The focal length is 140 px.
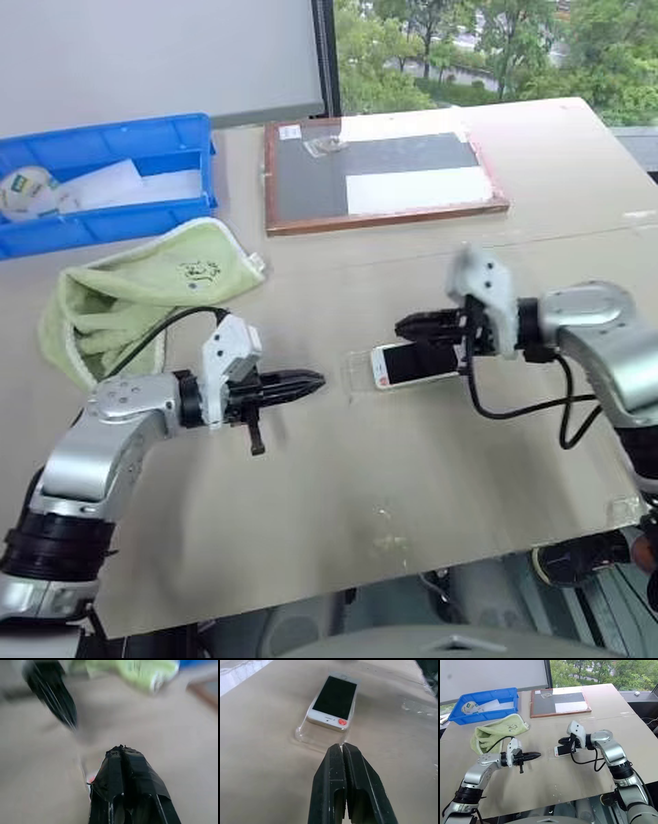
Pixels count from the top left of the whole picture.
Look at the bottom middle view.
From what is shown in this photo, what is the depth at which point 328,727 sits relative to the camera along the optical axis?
0.516 feet

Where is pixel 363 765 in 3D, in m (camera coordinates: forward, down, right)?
(0.068, 0.012, 0.018)

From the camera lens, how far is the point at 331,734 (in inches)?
6.06

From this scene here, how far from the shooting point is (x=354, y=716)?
0.587 feet

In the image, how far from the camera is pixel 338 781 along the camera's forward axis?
0.197ft

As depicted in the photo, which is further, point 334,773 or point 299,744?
point 299,744

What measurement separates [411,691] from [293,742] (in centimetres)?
26.7

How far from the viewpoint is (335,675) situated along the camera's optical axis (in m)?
0.23

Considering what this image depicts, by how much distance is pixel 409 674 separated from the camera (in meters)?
0.34

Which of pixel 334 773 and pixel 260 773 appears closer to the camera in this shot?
pixel 334 773

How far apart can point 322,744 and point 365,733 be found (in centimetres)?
5.7

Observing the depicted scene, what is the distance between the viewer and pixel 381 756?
0.479 ft

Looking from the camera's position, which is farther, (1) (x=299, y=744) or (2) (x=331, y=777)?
(1) (x=299, y=744)

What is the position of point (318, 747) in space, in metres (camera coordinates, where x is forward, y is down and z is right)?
(0.139, 0.005, -0.010)

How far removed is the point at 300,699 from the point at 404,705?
175mm

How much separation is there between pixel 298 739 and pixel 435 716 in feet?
0.77

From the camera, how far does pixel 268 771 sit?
11.1 centimetres

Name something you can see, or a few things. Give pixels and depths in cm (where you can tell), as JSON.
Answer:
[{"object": "case", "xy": [303, 730], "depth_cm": 15.1}, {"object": "table", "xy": [261, 762], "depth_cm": 11.5}, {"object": "phone", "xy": [334, 702]}]
